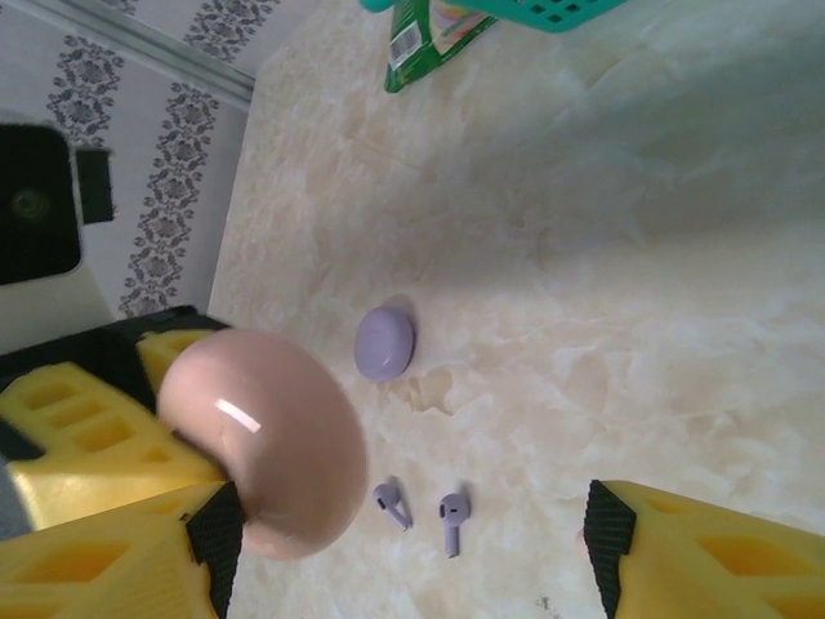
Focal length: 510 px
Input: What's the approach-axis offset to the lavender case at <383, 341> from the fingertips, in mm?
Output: 211 mm or so.
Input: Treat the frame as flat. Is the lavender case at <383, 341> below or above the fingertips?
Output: The lavender case at <383, 341> appears above the fingertips in the frame.
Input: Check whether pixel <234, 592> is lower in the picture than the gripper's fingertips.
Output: Yes.
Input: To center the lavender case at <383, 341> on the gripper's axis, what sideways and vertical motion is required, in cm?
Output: Shift 1.8 cm to the left and 8.1 cm down.
